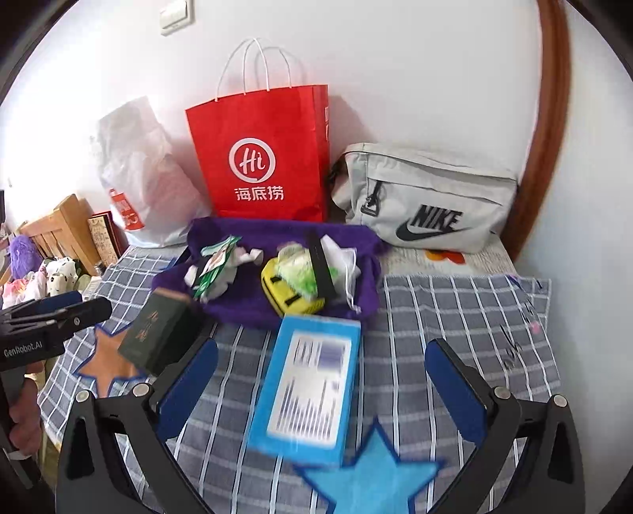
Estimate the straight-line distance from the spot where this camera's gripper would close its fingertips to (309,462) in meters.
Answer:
0.139

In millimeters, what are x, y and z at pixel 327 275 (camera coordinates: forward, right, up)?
(319, 7, -9)

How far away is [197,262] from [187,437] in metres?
0.295

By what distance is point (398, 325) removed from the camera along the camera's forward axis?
0.319 meters

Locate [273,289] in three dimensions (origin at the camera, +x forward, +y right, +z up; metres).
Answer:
(0.343, -0.070, -0.029)

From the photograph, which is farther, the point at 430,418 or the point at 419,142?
the point at 419,142

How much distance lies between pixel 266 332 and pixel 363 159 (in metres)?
0.309

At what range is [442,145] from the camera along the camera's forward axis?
41.7cm

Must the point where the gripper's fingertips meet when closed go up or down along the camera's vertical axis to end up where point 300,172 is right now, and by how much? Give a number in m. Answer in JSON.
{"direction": "up", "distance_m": 0.196}

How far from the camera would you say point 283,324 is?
10.45 inches

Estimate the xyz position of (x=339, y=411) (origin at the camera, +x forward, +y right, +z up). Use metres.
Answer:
(0.197, 0.016, -0.131)

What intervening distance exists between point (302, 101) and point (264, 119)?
0.067 meters

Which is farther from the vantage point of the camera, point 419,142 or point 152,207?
point 419,142

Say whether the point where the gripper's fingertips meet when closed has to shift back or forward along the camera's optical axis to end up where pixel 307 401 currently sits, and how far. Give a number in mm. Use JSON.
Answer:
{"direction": "forward", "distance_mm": 75}

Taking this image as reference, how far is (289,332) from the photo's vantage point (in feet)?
0.847

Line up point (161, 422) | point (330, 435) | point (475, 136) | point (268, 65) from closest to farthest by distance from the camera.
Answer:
point (161, 422) → point (330, 435) → point (268, 65) → point (475, 136)

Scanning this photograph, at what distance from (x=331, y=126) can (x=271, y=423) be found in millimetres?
490

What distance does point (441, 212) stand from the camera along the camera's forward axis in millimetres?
369

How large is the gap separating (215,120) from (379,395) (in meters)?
0.468

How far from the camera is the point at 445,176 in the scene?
1.151ft

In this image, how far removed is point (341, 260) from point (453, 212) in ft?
0.713

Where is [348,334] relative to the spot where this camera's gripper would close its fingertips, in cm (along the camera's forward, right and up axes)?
(12.5, 2.7, -3.4)

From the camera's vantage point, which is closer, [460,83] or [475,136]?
[460,83]

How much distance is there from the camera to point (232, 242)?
0.381 m

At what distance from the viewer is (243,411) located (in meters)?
0.243

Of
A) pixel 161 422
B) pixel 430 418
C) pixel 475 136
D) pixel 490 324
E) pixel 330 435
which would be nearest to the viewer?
pixel 161 422

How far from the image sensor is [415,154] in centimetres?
34.9
